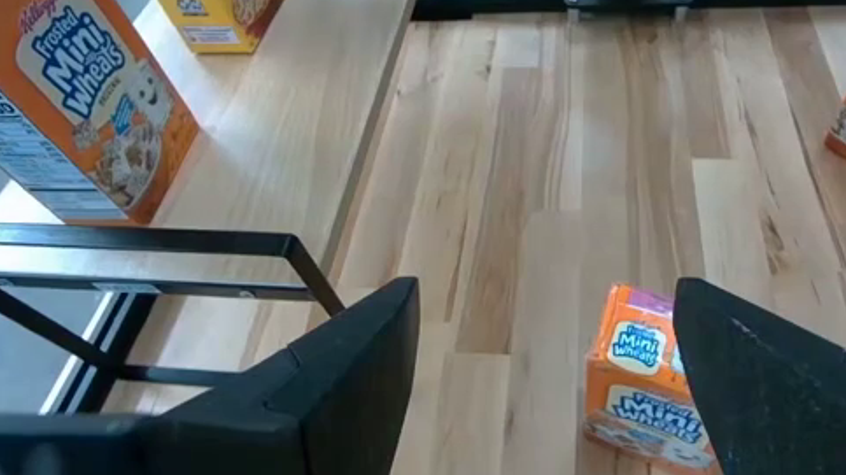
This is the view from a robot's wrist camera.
Measured sideways from the fingers, the position of the orange cereal box located at (56, 93) is 7.5 inches to the left.
In the camera picture, the jaws need to travel toward the orange cereal box located at (56, 93) by going up.
